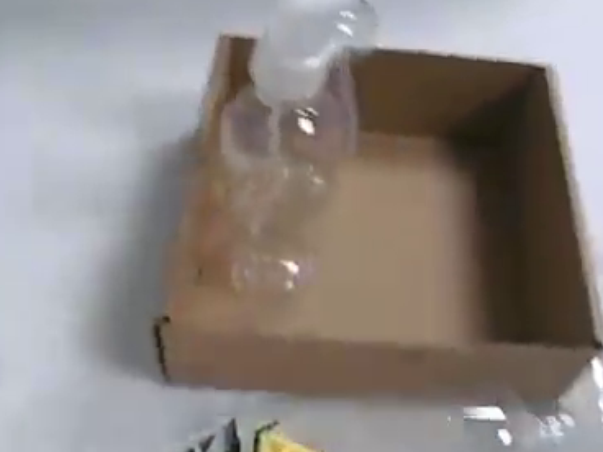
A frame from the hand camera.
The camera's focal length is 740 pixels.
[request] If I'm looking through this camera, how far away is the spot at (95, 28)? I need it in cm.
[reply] Approximately 41 cm
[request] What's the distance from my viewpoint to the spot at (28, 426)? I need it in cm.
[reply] Approximately 27 cm
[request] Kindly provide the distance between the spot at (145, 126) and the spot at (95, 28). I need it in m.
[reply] Approximately 0.08 m
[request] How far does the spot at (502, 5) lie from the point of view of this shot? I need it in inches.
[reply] Approximately 17 in
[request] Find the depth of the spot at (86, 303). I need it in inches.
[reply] Approximately 12 in
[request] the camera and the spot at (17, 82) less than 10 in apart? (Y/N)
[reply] N
